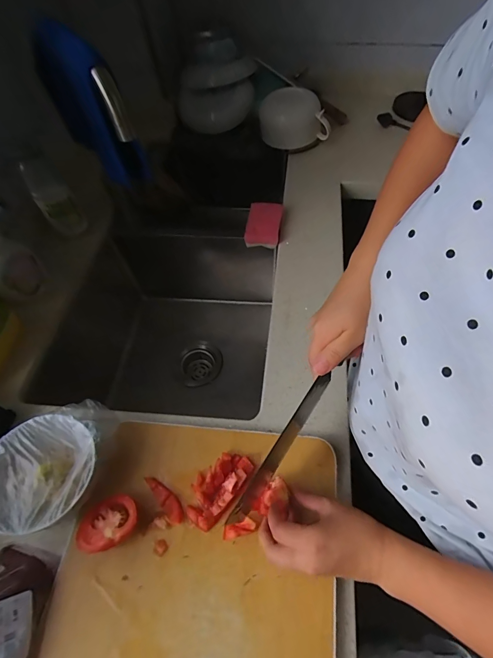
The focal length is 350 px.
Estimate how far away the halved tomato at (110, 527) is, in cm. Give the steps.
Opposite edges: (77, 545), (135, 503)
Actual span ≈ 8.1 cm
Span in pixels = √((135 − 77)² + (545 − 503)²) = 72 px
Distance from the camera = focal length × actual span / span in pixels = 350 × 8.1 / 72 = 39.4 cm
